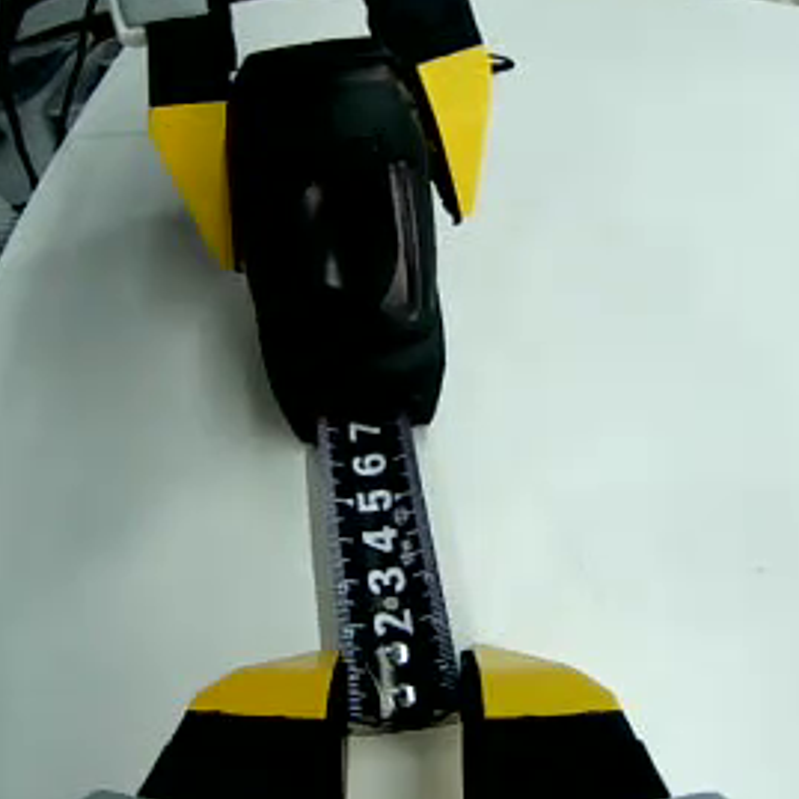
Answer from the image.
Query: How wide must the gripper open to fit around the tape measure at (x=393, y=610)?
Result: 2.2 cm.
